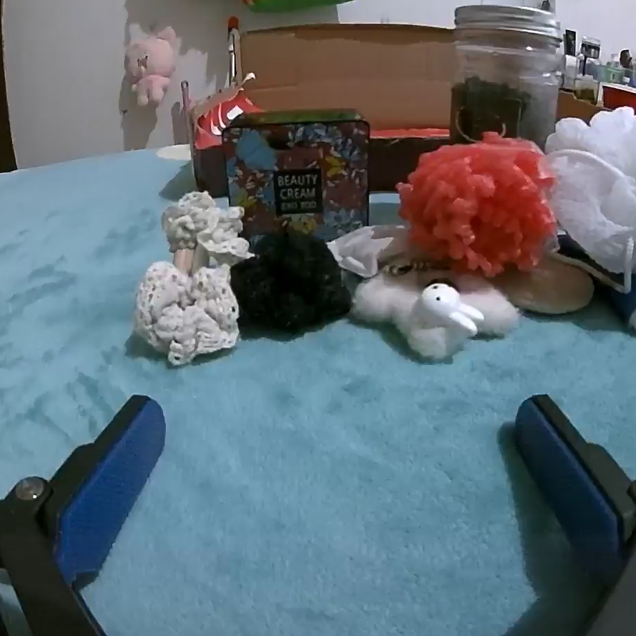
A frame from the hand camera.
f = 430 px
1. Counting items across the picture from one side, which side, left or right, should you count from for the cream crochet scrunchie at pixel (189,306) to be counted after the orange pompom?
right
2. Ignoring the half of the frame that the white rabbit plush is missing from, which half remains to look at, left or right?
right
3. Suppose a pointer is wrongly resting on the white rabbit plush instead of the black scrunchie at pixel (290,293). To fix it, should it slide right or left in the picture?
left
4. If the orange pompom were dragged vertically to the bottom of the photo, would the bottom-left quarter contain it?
no
